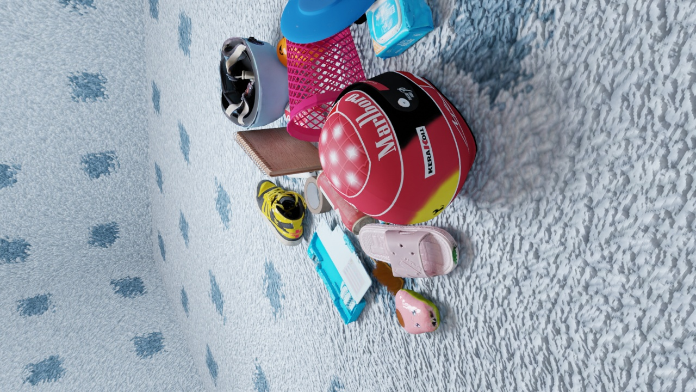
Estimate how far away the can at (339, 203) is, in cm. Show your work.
Edge pixels: (320, 173), (377, 222)
Actual size parallel to the image plane ≈ 16.4 cm
Apparent size = √((377 - 320)² + (222 - 173)²) = 75 px
Focal length ≈ 500 px
Distance from the camera = focal length · actual size / apparent size = 500 · 16.4 / 75 = 109.3 cm
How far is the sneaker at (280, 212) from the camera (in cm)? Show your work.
Edge pixels: (259, 182), (301, 241)
Actual size parallel to the image plane ≈ 19.8 cm
Apparent size = √((301 - 259)² + (241 - 182)²) = 72 px
Distance from the camera = focal length · actual size / apparent size = 500 · 19.8 / 72 = 137.5 cm
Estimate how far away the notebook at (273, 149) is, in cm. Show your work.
Edge pixels: (235, 133), (321, 169)
Actual size parallel to the image plane ≈ 22.7 cm
Apparent size = √((321 - 235)² + (169 - 133)²) = 93 px
Distance from the camera = focal length · actual size / apparent size = 500 · 22.7 / 93 = 122.0 cm
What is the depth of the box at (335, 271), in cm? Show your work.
Edge pixels: (318, 225), (362, 309)
Actual size parallel to the image plane ≈ 22.7 cm
Apparent size = √((362 - 318)² + (309 - 225)²) = 95 px
Distance from the camera = focal length · actual size / apparent size = 500 · 22.7 / 95 = 119.5 cm
